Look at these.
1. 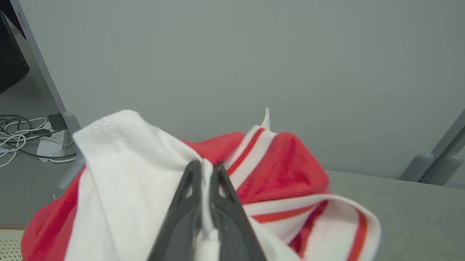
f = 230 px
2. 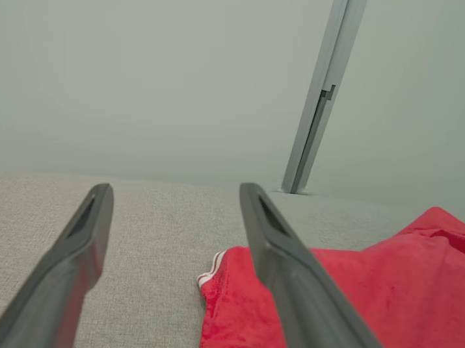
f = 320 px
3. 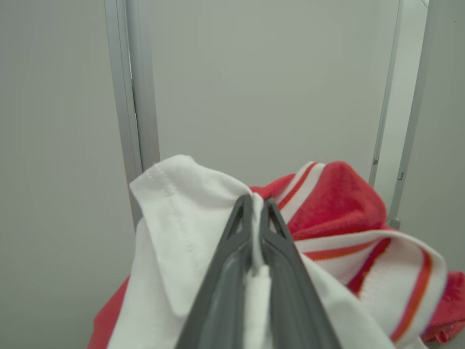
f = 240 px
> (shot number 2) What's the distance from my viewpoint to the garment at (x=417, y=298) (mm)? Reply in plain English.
The camera is separated from the garment at (x=417, y=298) by 275 millimeters.
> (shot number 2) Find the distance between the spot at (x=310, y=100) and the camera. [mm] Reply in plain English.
The depth of the spot at (x=310, y=100) is 748 millimeters.
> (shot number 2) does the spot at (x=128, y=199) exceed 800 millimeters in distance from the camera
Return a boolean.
false
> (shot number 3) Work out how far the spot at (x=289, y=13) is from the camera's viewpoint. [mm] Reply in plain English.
Along the camera's viewing axis, the spot at (x=289, y=13) is 586 millimeters out.
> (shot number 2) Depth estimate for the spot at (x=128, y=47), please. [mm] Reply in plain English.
Looking through the camera, the spot at (x=128, y=47) is about 612 millimeters away.
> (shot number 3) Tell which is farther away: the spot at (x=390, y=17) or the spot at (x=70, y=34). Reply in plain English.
As for the spot at (x=390, y=17) and the spot at (x=70, y=34), the farther away is the spot at (x=390, y=17).
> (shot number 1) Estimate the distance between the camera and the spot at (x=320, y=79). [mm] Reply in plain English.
The distance from the camera to the spot at (x=320, y=79) is 491 millimeters.
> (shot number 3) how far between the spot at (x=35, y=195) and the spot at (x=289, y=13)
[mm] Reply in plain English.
The distance separating the spot at (x=35, y=195) and the spot at (x=289, y=13) is roughly 662 millimeters.
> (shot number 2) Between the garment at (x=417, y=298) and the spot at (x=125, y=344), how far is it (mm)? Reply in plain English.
The direct distance between the spot at (x=125, y=344) and the garment at (x=417, y=298) works out to 223 millimeters.
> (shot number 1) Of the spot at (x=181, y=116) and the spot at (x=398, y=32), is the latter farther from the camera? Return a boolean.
false
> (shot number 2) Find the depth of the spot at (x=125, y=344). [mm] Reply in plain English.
The spot at (x=125, y=344) lies at roughly 227 millimeters from the camera.
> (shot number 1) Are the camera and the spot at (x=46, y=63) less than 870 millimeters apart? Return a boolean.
true
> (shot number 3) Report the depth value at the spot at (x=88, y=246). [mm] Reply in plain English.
The spot at (x=88, y=246) lies at roughly 481 millimeters from the camera.
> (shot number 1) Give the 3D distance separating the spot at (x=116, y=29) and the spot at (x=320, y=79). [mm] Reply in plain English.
The spot at (x=116, y=29) and the spot at (x=320, y=79) sit about 430 millimeters from each other.
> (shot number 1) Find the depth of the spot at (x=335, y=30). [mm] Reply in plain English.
The distance from the camera to the spot at (x=335, y=30) is 436 millimeters.
